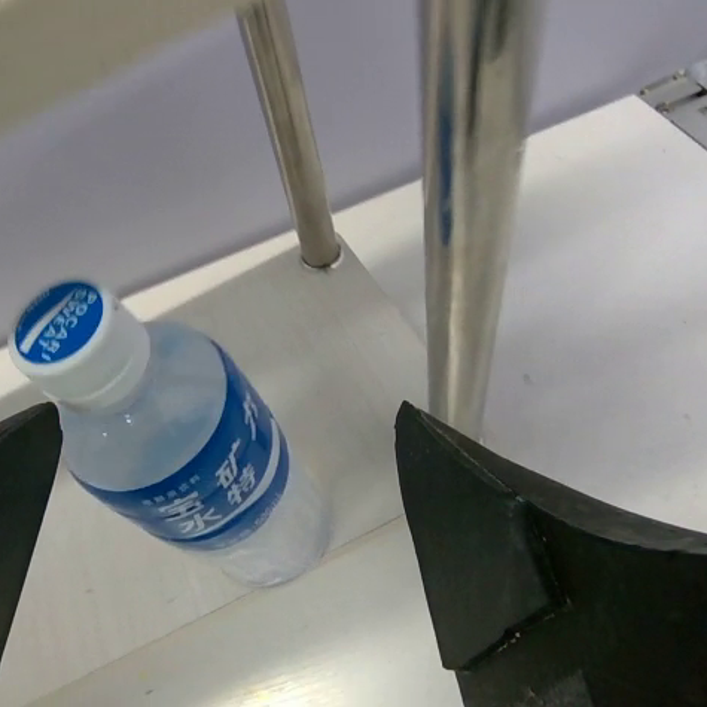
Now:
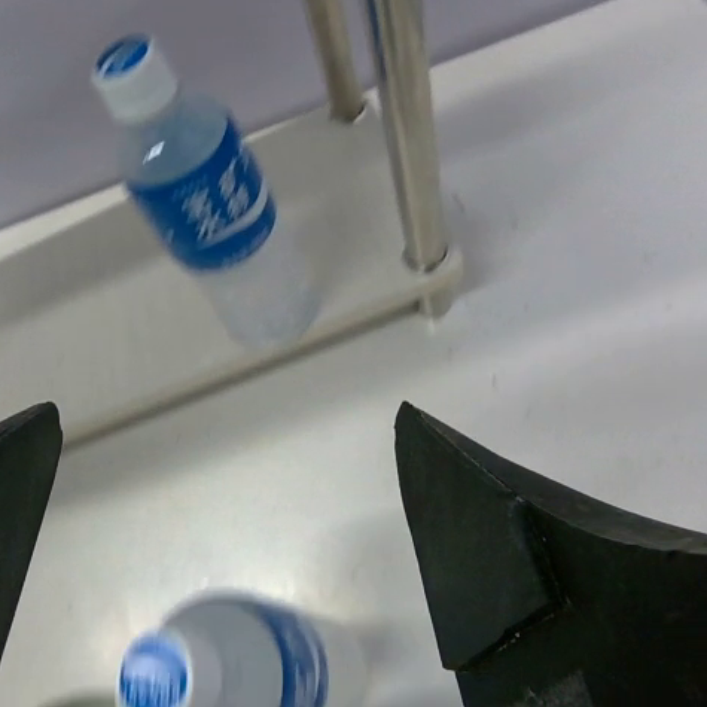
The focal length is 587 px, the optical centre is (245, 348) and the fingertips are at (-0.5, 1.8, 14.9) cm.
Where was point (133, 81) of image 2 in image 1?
[85, 362]
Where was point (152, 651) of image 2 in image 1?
out of view
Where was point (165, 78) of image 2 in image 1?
[136, 340]
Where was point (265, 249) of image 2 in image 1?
[276, 511]
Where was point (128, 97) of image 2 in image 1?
[78, 382]
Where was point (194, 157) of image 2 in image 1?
[182, 447]
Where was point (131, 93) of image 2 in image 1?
[83, 376]
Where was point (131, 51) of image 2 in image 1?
[76, 312]
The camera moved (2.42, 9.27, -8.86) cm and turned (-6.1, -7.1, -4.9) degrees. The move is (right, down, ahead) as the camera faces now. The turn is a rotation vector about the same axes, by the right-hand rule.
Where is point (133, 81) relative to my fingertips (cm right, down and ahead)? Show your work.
Match in image 1: (85, 362)
Lens distortion: small
Corrected for the turn = (85, 362) rotated by (6.1, 7.1, 4.9) degrees = (162, 289)
Shift in y = 289 - 81 = 208 px
Pixels from centre = 289 - 348 = -59 px
Depth = (focal length * move down - pixels from centre * move ahead) / shift = (587 * 9.27 - (-59) * (-8.86)) / 208 = (5441.49 - 522.74) / 208 = 4918.75 / 208 = 23.6 cm
Right of the camera = (x - centre x) * depth / focal length = (133 - 245) * 23.6 / 587 = -4.5 cm
Down from the camera = (y - centre y) * depth / focal length = (81 - 348) * 23.6 / 587 = -10.7 cm
From the fingertips = (right, down, depth) - fingertips = (-4.5, -10.7, 23.6) - (-0.5, 1.8, 14.9) = (-4.0, -12.5, 8.7) cm
Would closing now pinch that exact spot? no
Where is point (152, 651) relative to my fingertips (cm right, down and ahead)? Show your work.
Match in image 1: out of view, so can't triangulate
Estimated depth ≈ 18.9 cm
Right of the camera = (x - centre x) * depth / focal length = (152 - 245) * 18.9 / 587 = -3.0 cm
Down from the camera = (y - centre y) * depth / focal length = (651 - 348) * 18.9 / 587 = 9.8 cm
From the fingertips = (right, down, depth) - fingertips = (-3.0, 9.8, 18.9) - (-0.5, 1.8, 14.9) = (-2.5, 8.0, 4.0) cm
Would closing now pinch that exact spot? no
